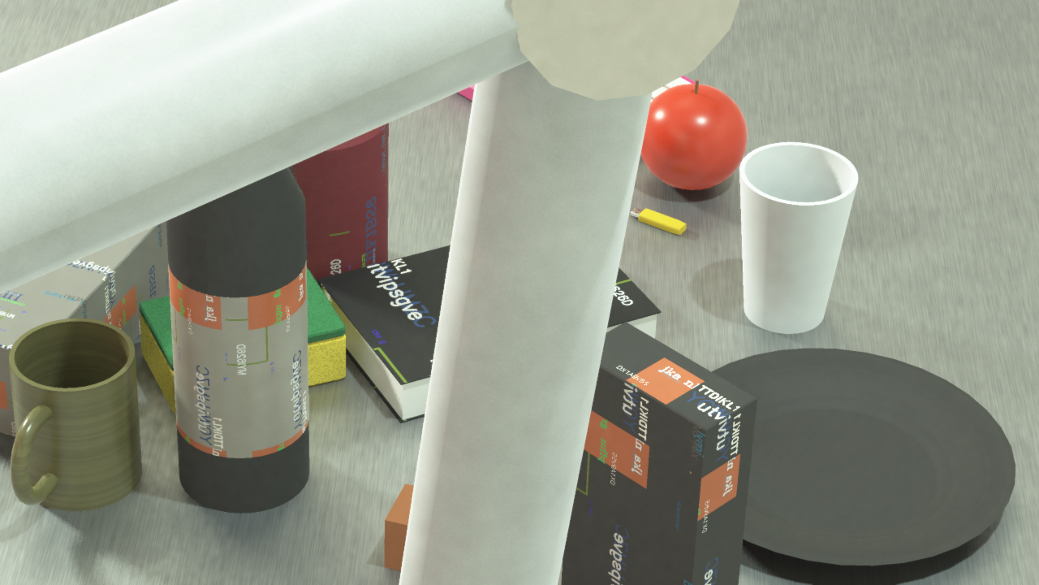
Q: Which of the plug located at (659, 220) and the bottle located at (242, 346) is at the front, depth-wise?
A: The bottle
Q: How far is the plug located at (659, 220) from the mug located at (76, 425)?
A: 0.47 m
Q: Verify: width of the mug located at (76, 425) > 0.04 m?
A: Yes
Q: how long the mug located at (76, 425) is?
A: 0.11 m
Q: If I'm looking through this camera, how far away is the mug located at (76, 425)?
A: 1.50 m
